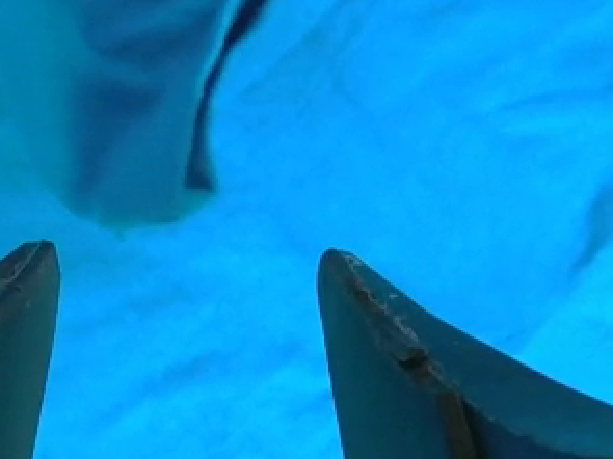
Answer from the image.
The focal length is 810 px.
Which one is closer to the lens, the spot at pixel (350, 391) or the spot at pixel (69, 312), in this image?
Options: the spot at pixel (350, 391) | the spot at pixel (69, 312)
the spot at pixel (350, 391)

Depth reading at the spot at pixel (385, 28)?
Options: 4 in | 8 in
8 in

How far off is the spot at pixel (406, 79) from whoever took this picture?
Options: 18 in | 12 in | 8 in
8 in

Could you estimate how far the spot at pixel (229, 140) is from the camera?
Options: 5 in | 8 in | 3 in
8 in

So how far away from us is the spot at pixel (520, 32) in this picture?
Options: 9 in | 16 in
9 in

Give me the range from the camera to the spot at pixel (412, 5).
Options: 8 in | 1 in | 3 in | 5 in
8 in

